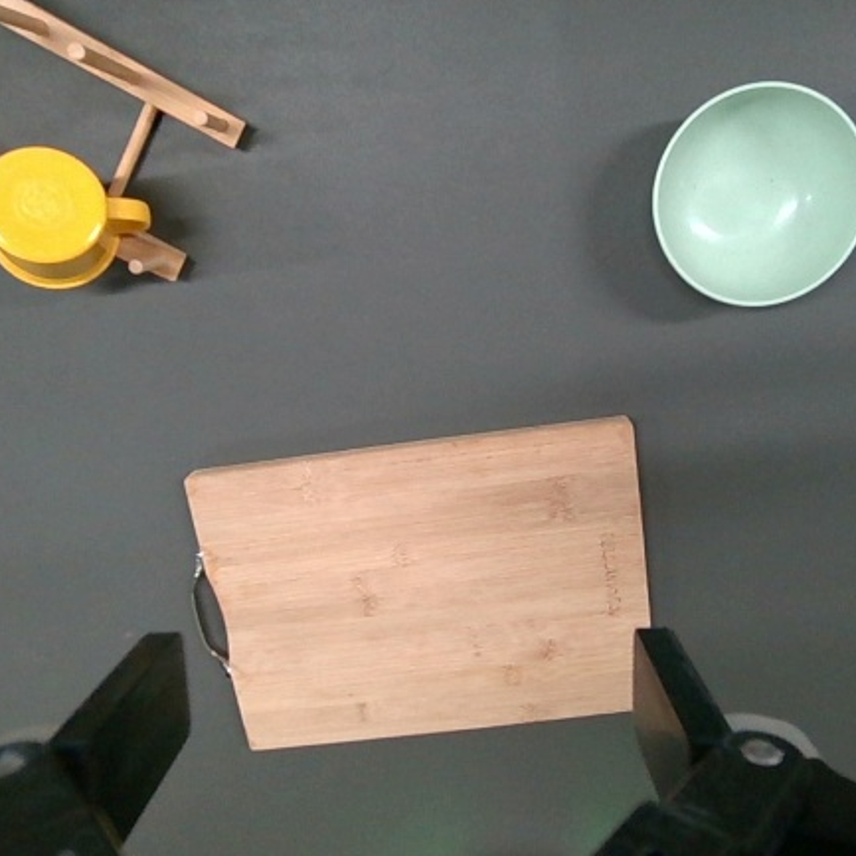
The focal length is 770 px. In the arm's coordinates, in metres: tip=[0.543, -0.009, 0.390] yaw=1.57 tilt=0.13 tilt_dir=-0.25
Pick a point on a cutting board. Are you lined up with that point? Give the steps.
Cutting board: at (426, 582)
Going straight down, the gripper lands at: (463, 360)
Gap right in the image ≈ -0.032 m
Gap up in the image ≈ -0.168 m
Image right, in the arm's axes = (cos(yaw), sin(yaw)) = (cos(1.57), sin(1.57)) = (0.001, 1.000)
Image up, in the arm's axes = (-sin(yaw), cos(yaw)) = (-1.000, 0.001)
Move = gap right × image right + gap up × image up = -0.032 × (0.001, 1.000) + (-0.168) × (-1.000, 0.001) = (0.168, -0.032) m
Goal = tip + move = (0.543, -0.009) + (0.168, -0.032) = (0.711, -0.041) m
Length of the move = √(0.168² + (-0.032)²) = 0.171 m
Lined up (within 0.02 m)? 0.171 ≥ 0.02, so no
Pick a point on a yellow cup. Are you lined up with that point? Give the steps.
Yellow cup: at (50, 212)
Going straight down, the gripper lands at: (463, 360)
Gap right in the image ≈ -0.231 m
Gap up in the image ≈ 0.108 m
Image right, in the arm's axes = (cos(yaw), sin(yaw)) = (cos(1.57), sin(1.57)) = (0.001, 1.000)
Image up, in the arm's axes = (-sin(yaw), cos(yaw)) = (-1.000, 0.001)
Move = gap right × image right + gap up × image up = -0.231 × (0.001, 1.000) + 0.108 × (-1.000, 0.001) = (-0.108, -0.231) m
Goal = tip + move = (0.543, -0.009) + (-0.108, -0.231) = (0.435, -0.240) m
Length of the move = √((-0.108)² + (-0.231)²) = 0.255 m
Lined up (within 0.02 m)? 0.255 ≥ 0.02, so no
